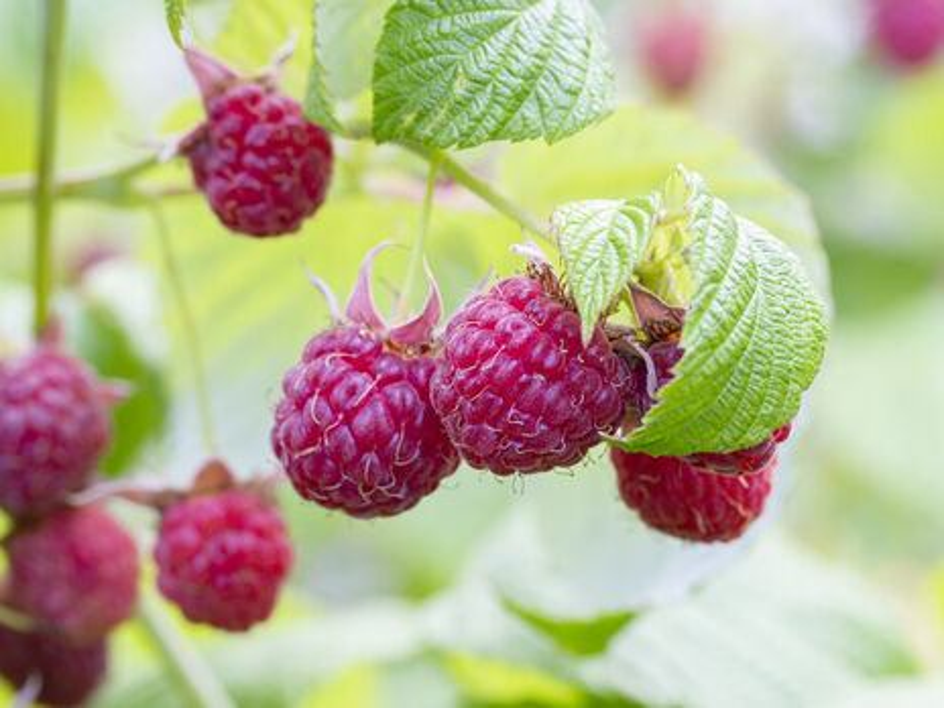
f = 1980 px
Input: is the green stem at (186,326) further away than 10 cm from cam
(Y/N)
Output: Y
Input: Find the distance between pixel (706,505) and the camera. Roughly is fine.
Output: About 21 cm
Input: Measured from the camera, is the serrated green leaf at (735,340) farther than pixel (239,281)? (Y/N)
Output: N
Input: Depth reading at the raspberry at (525,381)? Roughly is fine.
Output: About 20 cm
Input: Camera-to-pixel (662,123) range? Roughly is fine.
Output: About 26 cm
Input: How far into the scene is pixel (542,352), counting from the camera? Roughly is fine.
Output: About 20 cm
